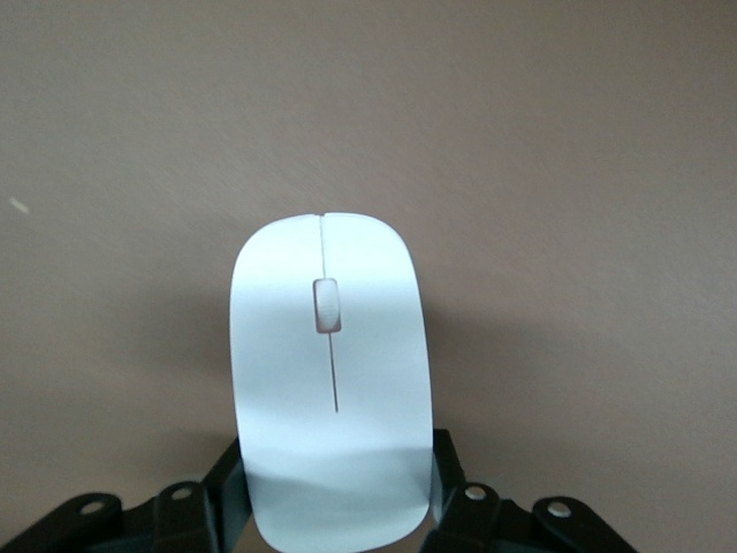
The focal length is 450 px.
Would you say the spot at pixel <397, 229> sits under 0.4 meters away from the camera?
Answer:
Yes
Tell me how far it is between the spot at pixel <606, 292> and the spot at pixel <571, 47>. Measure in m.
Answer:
0.105 meters
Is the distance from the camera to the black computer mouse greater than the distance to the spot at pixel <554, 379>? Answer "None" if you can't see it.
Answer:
None
